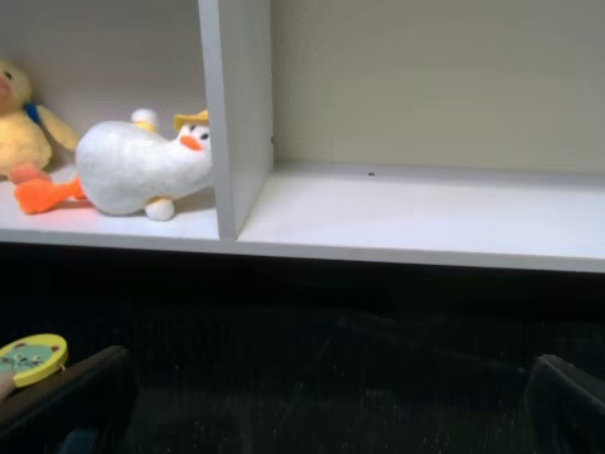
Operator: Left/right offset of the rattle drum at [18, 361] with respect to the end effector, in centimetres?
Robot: Left 23.1 cm
